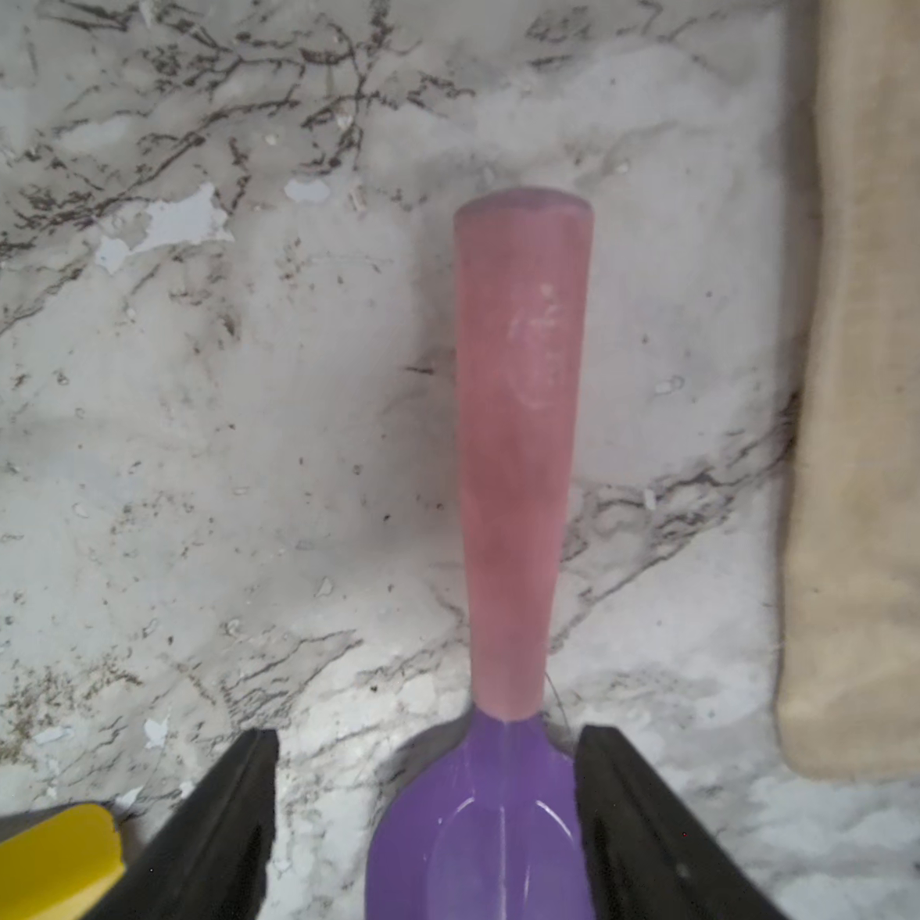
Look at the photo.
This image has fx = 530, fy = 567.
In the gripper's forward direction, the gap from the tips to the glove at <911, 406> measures 5.4 centimetres.
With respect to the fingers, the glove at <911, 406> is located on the right.
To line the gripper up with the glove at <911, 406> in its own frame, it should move 11.6 centimetres right and 4.5 centimetres up.
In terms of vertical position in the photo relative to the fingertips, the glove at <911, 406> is further up.
